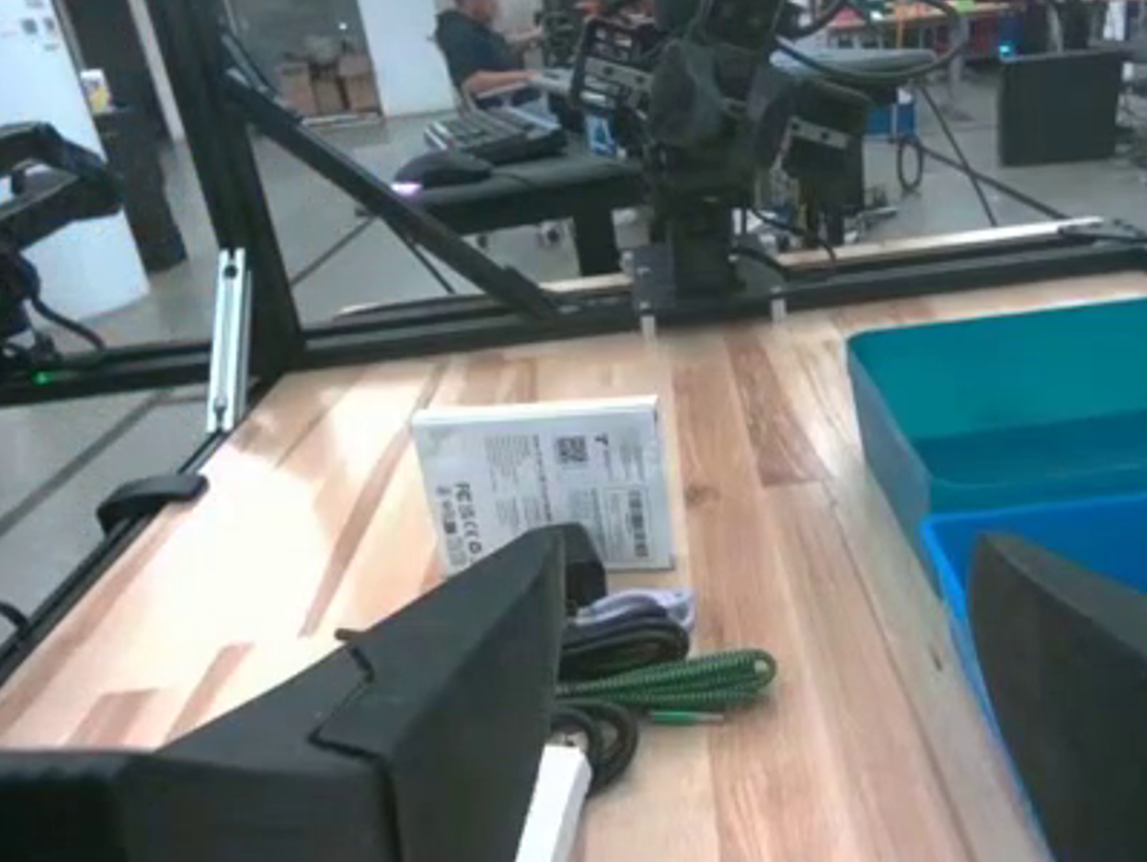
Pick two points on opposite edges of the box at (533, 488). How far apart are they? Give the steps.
Real size ≈ 11.5 cm
Opposite edges: (429, 495), (665, 481)
Apparent size = √((665 - 429)² + (495 - 481)²) = 236 px
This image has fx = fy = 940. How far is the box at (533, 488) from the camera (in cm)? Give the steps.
Depth = focal length × real size / apparent size = 940 × 11.5 / 236 = 45.8 cm
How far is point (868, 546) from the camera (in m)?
0.454
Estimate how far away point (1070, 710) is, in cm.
8.4
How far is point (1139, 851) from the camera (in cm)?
7.4
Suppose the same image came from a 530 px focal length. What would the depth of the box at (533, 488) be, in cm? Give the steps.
Depth = focal length × real size / apparent size = 530 × 11.5 / 236 = 25.8 cm
